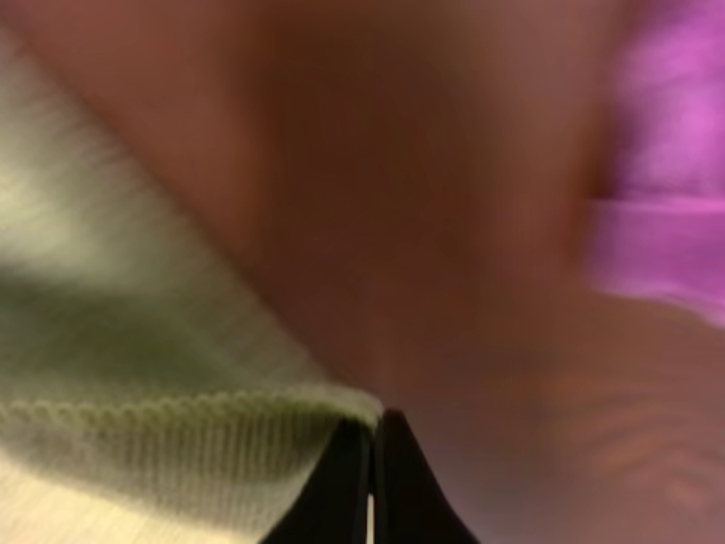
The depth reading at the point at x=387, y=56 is 6 inches.
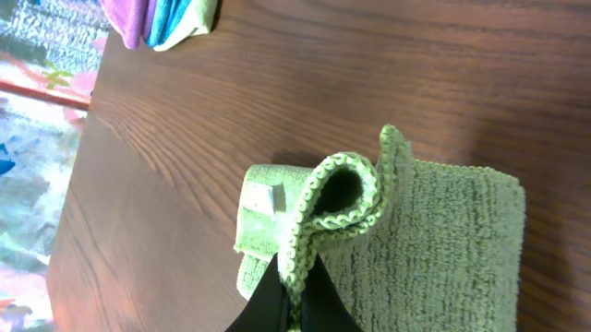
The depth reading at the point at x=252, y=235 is 9 inches.
